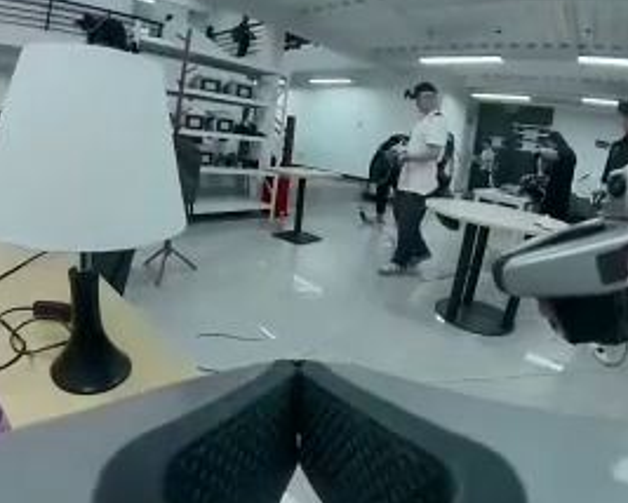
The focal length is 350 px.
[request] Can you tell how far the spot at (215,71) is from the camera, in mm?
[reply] 3477 millimeters
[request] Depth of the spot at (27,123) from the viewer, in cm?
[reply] 21.7 centimeters
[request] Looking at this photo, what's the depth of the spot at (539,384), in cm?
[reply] 170.9 centimeters
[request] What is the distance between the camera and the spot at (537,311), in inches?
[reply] 102.2 inches
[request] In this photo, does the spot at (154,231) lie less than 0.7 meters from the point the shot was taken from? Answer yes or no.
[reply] Yes
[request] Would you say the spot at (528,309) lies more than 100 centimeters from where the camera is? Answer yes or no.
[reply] Yes
